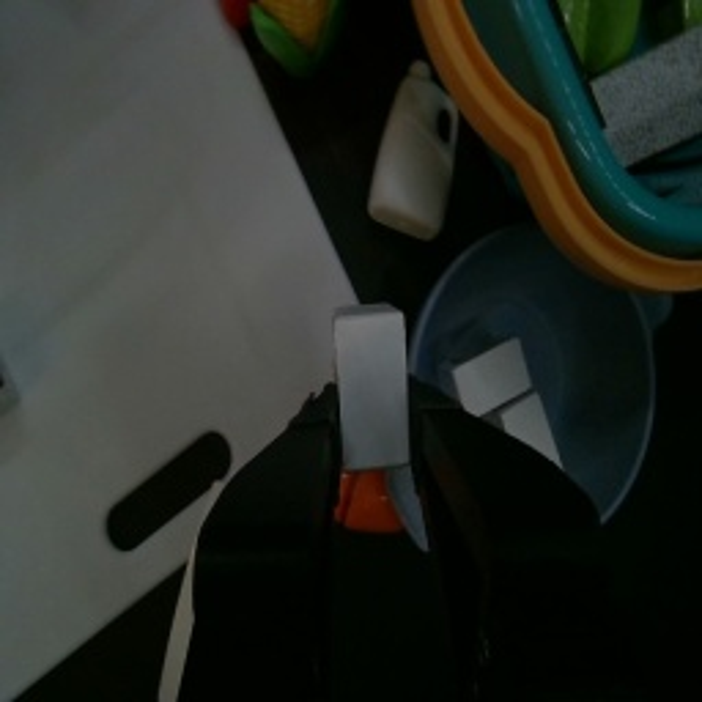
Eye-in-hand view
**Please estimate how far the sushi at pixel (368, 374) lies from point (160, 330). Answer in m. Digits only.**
0.150

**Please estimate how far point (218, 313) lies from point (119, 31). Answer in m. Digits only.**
0.132

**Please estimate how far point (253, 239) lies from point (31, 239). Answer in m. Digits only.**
0.120

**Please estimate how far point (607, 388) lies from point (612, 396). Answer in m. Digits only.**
0.004

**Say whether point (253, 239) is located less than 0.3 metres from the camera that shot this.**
yes

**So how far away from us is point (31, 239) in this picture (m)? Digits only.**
0.229

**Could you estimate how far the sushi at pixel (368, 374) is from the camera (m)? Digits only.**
0.122

